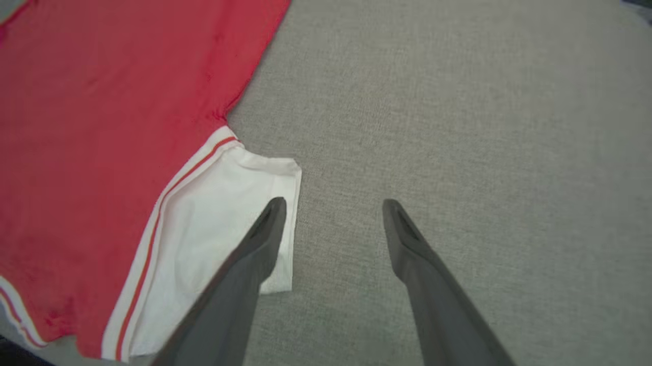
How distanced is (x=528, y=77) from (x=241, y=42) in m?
0.240

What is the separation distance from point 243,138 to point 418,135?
0.125 metres

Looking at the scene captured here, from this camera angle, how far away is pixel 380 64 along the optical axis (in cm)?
20.0

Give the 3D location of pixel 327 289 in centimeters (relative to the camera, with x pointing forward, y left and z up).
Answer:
(14.8, -0.2, -6.4)

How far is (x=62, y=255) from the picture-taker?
0.533 ft

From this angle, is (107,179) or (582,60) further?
(582,60)

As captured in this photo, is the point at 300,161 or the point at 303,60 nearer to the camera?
the point at 300,161

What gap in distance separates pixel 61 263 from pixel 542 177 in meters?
0.333

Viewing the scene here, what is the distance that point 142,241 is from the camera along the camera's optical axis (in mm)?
159

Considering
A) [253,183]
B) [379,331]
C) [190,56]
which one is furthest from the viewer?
[190,56]

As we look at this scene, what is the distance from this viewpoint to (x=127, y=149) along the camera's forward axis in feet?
0.595

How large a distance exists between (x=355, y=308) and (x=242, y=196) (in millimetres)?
99

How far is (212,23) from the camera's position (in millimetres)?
221

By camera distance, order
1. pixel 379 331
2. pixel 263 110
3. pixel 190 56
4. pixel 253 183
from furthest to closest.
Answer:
1. pixel 190 56
2. pixel 263 110
3. pixel 253 183
4. pixel 379 331

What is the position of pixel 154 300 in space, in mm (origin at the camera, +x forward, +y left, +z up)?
(150, 105, -73)

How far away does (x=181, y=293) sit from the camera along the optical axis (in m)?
0.149

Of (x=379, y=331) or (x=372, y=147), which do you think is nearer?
(x=379, y=331)

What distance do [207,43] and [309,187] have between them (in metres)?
0.161

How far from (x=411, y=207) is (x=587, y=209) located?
12.0 centimetres

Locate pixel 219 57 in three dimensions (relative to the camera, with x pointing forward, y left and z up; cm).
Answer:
(20.7, 8.8, 10.5)

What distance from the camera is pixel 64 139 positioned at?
188 millimetres

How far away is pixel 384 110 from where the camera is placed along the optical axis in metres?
0.185

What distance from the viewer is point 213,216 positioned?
6.27 inches
